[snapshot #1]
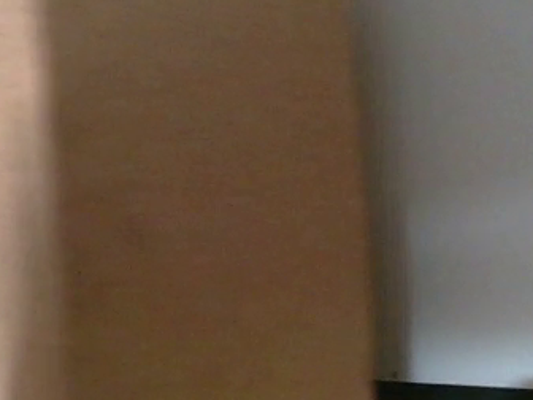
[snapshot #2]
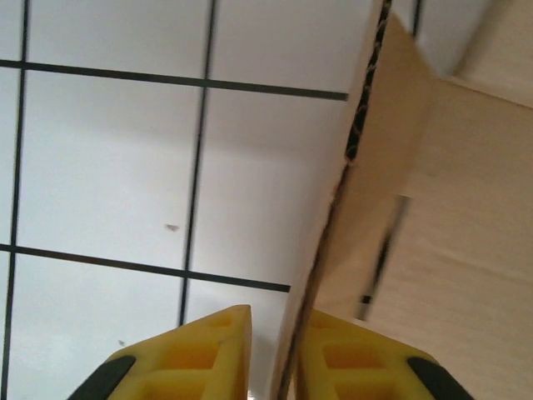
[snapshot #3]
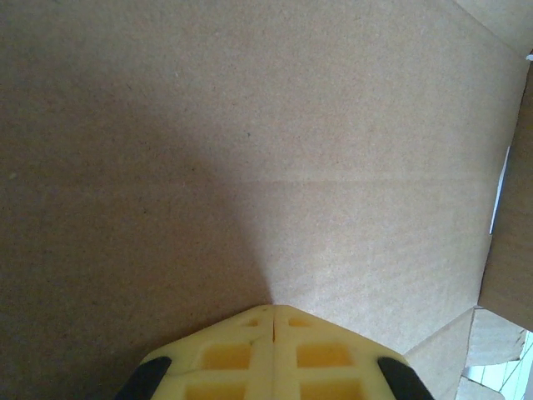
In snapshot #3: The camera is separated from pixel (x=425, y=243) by 16.1 centimetres.
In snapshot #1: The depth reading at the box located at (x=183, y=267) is 8.4 centimetres.
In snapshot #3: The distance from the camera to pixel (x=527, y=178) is 22.0 centimetres.
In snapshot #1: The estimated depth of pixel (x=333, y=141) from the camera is 10.3 centimetres.
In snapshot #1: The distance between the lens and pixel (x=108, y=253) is 7.8 centimetres.
